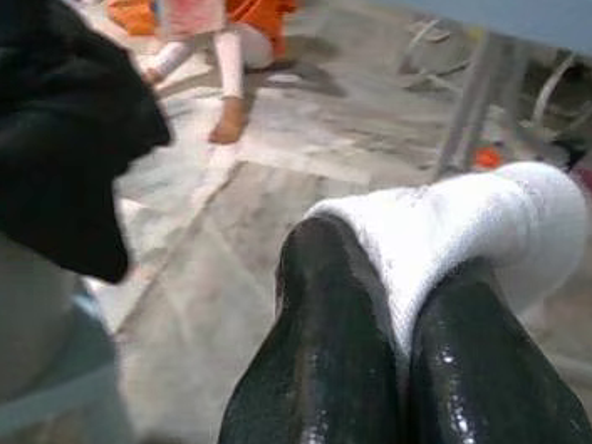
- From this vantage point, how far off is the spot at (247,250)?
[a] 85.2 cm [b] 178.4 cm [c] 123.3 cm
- [c]
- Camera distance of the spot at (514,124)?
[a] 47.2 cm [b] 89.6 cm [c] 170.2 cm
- [b]
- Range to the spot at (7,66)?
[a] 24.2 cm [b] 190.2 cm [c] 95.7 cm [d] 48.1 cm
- [d]
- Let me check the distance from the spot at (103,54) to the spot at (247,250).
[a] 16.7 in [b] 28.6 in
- [b]
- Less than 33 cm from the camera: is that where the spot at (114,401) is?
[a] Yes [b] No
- [b]
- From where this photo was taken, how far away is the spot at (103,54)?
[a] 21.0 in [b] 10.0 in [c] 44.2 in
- [a]
